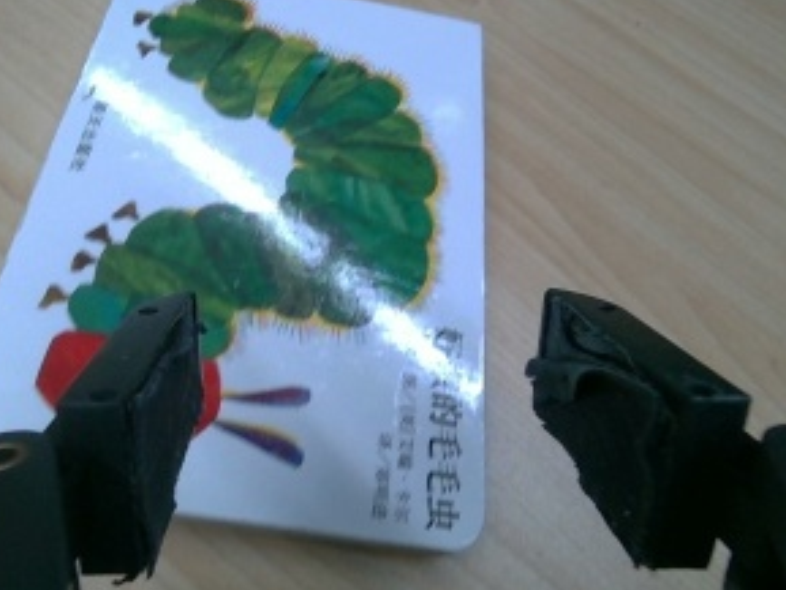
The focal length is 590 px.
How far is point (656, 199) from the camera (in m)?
0.209
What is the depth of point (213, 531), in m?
0.142
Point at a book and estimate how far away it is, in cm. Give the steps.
Location: (262, 178)
Opposite edges: (28, 208), (481, 299)
Apparent size = √((481 − 28)² + (299 − 208)²) = 462 px
Physical size ≈ 13.0 cm
Distance from the camera = focal length × physical size / apparent size = 590 × 13.0 / 462 = 16.6 cm
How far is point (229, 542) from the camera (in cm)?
14.1
